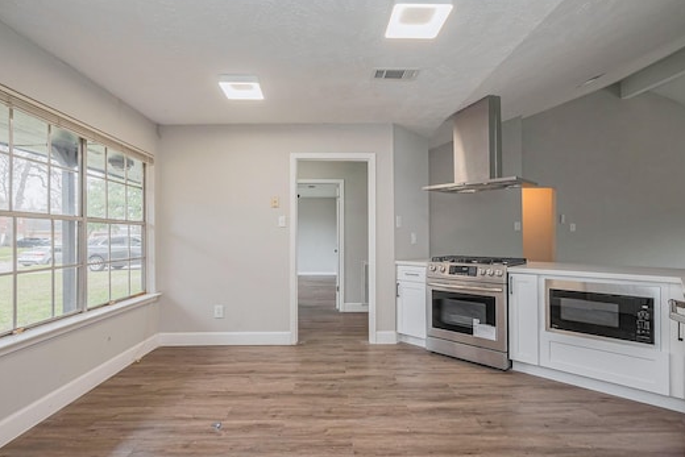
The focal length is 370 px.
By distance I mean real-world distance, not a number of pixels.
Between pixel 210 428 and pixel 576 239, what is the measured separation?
19.3 ft

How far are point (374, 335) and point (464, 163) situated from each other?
1.99 metres

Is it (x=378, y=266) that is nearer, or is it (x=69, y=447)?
(x=69, y=447)

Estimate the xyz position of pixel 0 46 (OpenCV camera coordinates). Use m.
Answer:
(-1.85, -0.98, 1.99)

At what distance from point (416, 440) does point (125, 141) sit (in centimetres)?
321

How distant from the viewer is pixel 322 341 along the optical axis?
399 cm

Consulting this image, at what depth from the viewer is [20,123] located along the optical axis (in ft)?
7.20

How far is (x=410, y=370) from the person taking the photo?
10.3 feet

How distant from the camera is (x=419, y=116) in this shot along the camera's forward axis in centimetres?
375

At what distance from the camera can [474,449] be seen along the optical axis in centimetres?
197

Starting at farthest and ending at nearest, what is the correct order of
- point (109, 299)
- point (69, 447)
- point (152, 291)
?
1. point (152, 291)
2. point (109, 299)
3. point (69, 447)

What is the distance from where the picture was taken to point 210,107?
10.9 ft

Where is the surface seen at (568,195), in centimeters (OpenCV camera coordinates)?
(351, -51, 592)

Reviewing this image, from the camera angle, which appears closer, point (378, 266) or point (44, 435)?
point (44, 435)

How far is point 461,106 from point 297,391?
115 inches

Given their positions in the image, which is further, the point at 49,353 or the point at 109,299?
the point at 109,299

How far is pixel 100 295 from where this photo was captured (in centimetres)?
298

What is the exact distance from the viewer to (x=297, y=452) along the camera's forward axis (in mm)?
1933

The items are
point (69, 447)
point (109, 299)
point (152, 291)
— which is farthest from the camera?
point (152, 291)

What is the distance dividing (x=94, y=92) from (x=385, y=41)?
2.20 m

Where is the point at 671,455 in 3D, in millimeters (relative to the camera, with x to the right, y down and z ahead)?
(1699, 1174, 1966)

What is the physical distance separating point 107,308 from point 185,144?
1.79 m

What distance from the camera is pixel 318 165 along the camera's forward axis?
5593 mm
